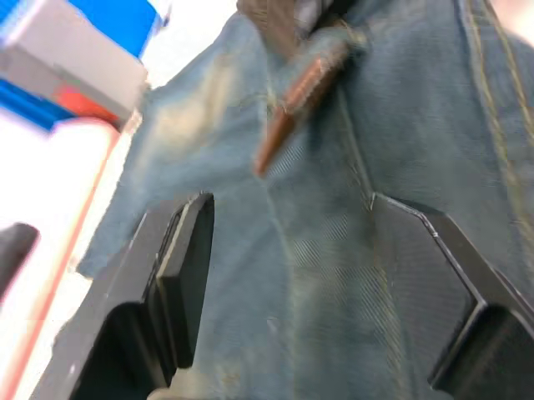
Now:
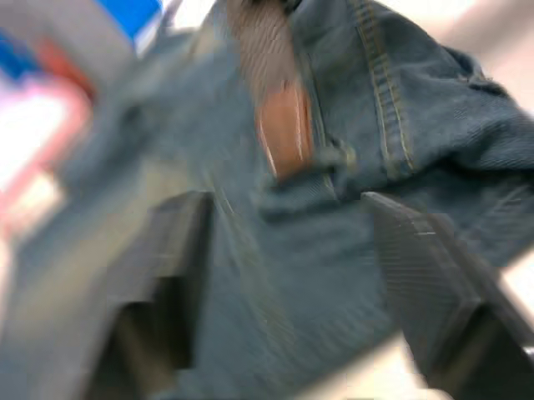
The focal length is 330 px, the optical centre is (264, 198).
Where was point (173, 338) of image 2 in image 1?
on the gripper
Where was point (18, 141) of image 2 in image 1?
[66, 189]
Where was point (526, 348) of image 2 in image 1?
on the gripper
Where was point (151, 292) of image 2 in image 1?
on the gripper
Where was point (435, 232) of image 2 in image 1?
on the gripper
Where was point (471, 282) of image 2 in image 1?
on the gripper
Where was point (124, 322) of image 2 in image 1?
on the gripper
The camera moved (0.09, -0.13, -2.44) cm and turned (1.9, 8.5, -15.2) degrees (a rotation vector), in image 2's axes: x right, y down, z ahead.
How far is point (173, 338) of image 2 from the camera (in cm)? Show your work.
In image 1: it moves with the camera, so can't triangulate
Depth by eye: about 6.2 cm
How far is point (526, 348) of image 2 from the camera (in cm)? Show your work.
In image 1: it moves with the camera, so can't triangulate
Depth by eye: about 4.8 cm
